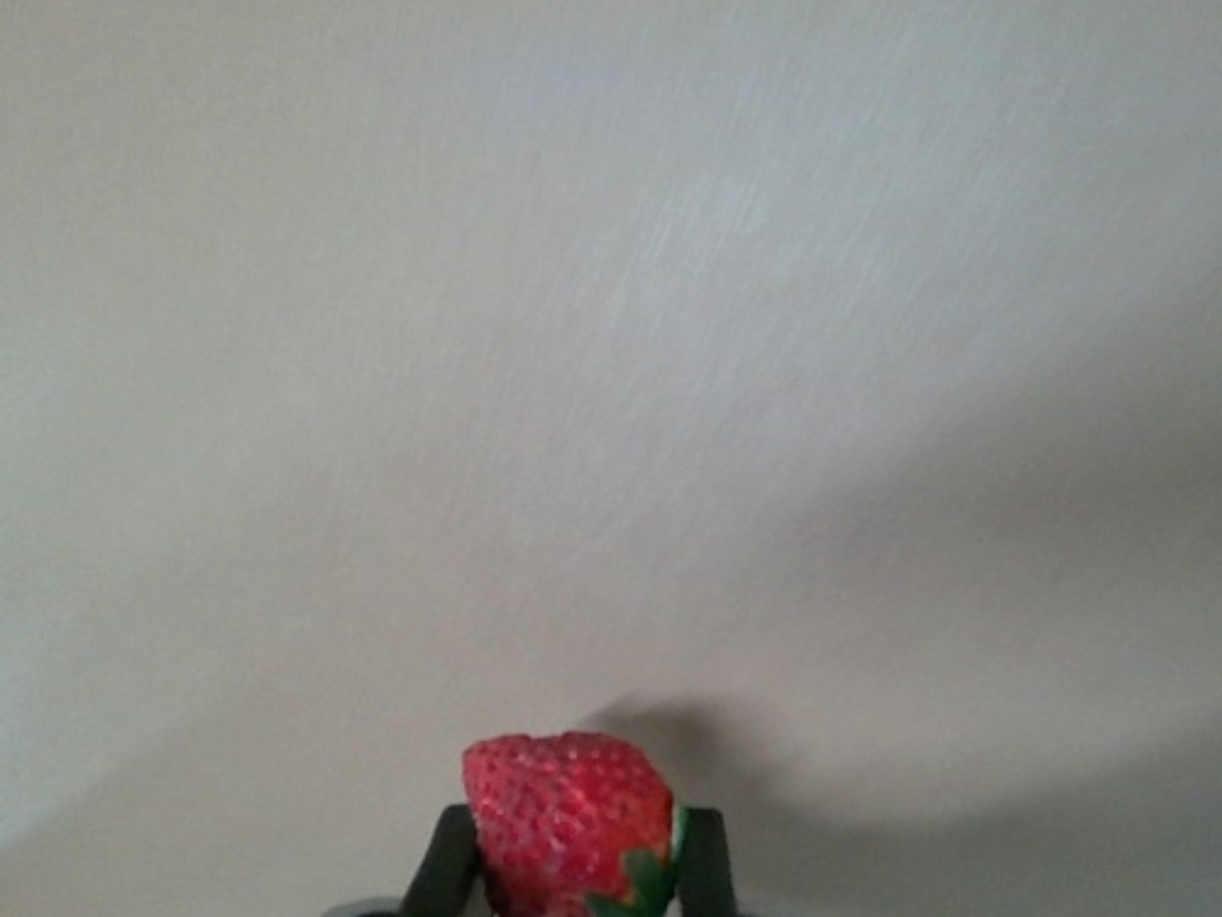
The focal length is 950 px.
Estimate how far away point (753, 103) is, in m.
0.15
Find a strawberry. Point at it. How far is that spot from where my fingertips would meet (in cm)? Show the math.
Where the fingertips would meet: at (589, 864), depth ≈ 16.4 cm
Strawberry: at (578, 815), depth ≈ 13.3 cm
Forward = object depth − fingertip depth = 13.3 − 16.4 = -3.1 cm
Right of the fingertips ≈ 0.0 cm
Down from the fingertips ≈ -1.8 cm
Distance = √(forward² + right² + down²) = √((-3.1)² + 0.0² + (-1.8)²) = 3.6 cm
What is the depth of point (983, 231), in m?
0.14
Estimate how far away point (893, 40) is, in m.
0.14
